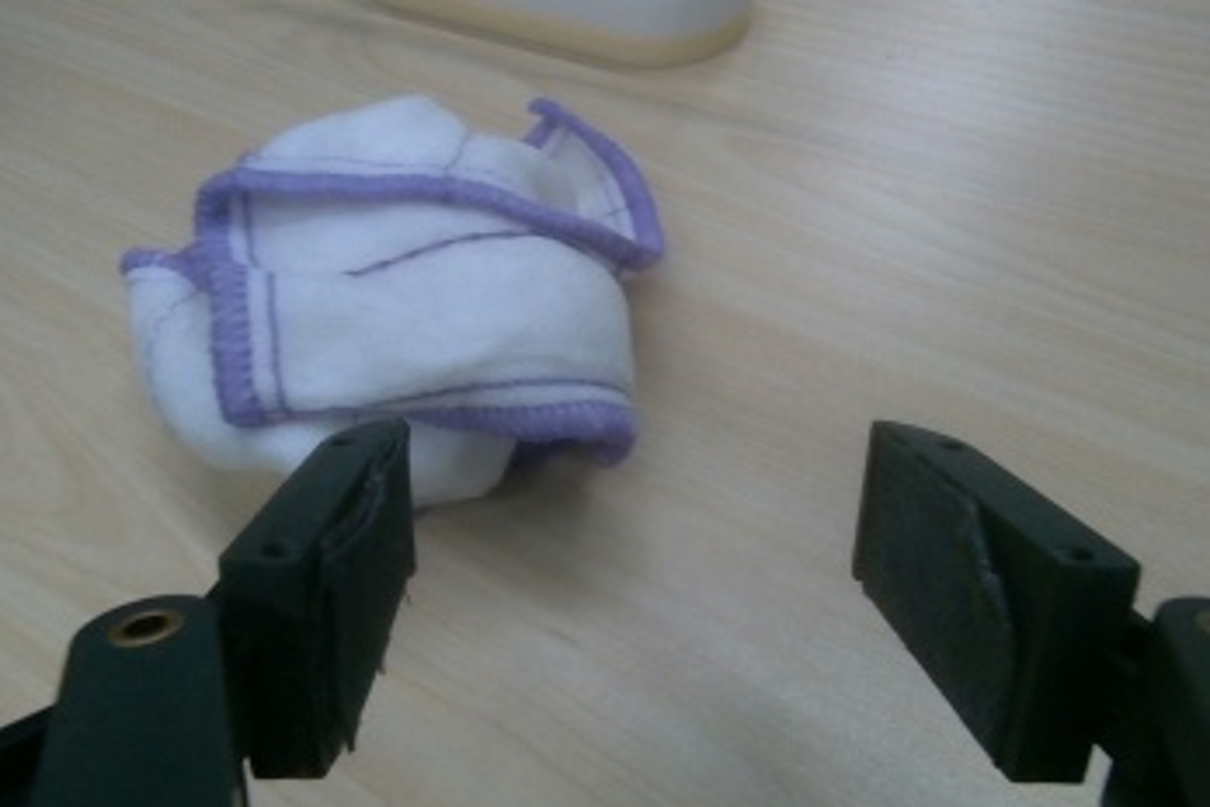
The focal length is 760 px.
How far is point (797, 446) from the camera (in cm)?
16.9
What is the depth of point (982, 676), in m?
0.074
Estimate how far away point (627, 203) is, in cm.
20.0
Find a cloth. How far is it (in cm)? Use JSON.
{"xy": [405, 297], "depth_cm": 14.4}
